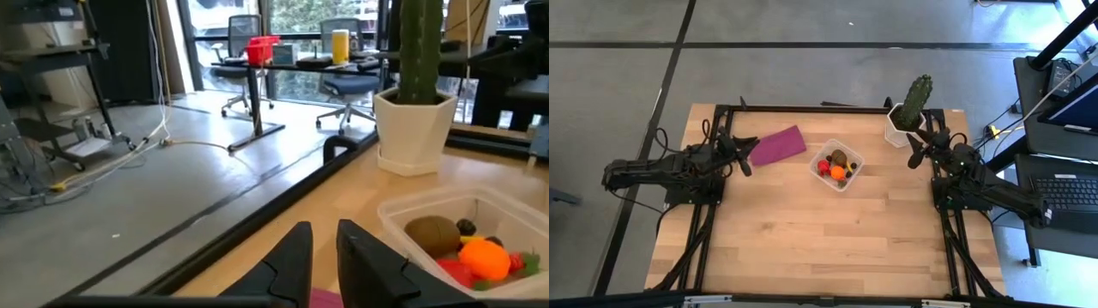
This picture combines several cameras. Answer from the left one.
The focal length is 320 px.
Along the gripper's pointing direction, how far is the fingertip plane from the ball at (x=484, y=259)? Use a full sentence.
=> Looking down the gripper's axis, the fingertips are behind the ball at (x=484, y=259) by 19.1 centimetres.
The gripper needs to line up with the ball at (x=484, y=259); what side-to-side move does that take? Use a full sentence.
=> The side-to-side move that centers the gripper on the ball at (x=484, y=259) is 18.8 centimetres right.
